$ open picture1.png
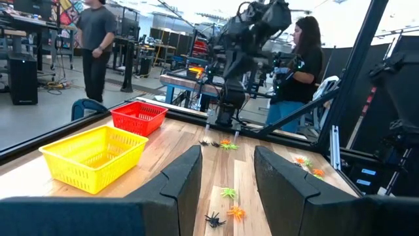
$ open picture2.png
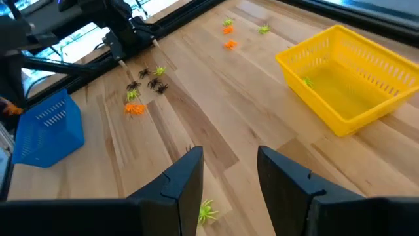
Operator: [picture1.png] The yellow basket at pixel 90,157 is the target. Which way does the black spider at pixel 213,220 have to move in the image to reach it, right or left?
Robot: left
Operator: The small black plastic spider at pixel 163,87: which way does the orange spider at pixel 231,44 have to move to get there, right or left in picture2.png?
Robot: left
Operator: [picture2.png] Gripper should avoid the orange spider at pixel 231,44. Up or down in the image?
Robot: down
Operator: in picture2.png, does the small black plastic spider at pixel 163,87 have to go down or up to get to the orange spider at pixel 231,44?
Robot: up
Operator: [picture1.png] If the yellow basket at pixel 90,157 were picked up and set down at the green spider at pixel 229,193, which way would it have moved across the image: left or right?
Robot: right
